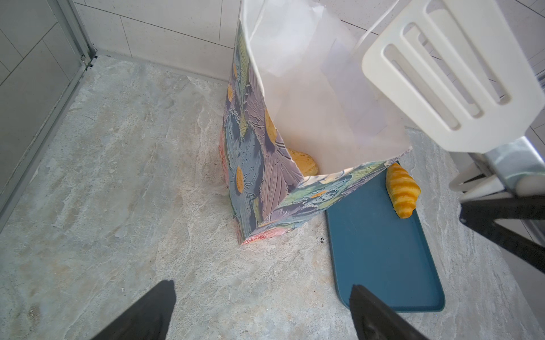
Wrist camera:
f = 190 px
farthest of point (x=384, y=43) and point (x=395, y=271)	point (x=395, y=271)
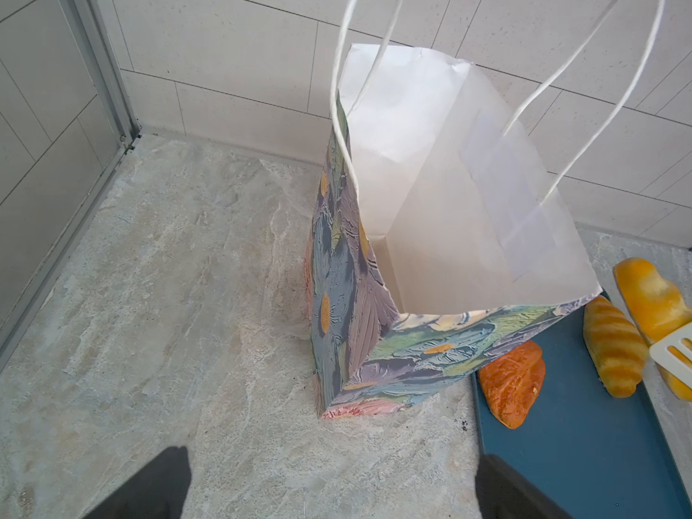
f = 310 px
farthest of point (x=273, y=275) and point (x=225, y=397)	point (x=273, y=275)
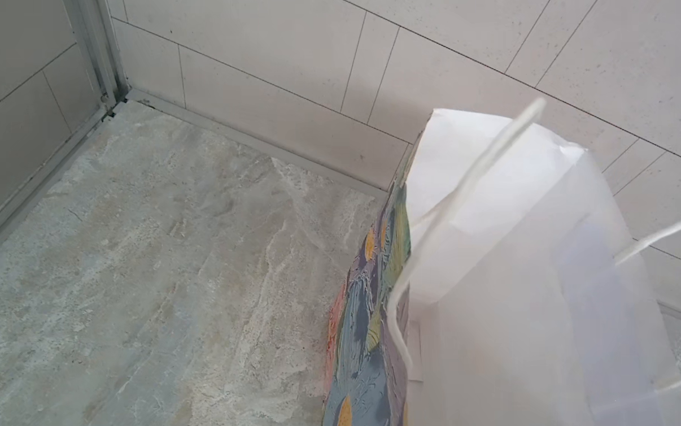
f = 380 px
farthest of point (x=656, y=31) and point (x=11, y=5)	point (x=11, y=5)
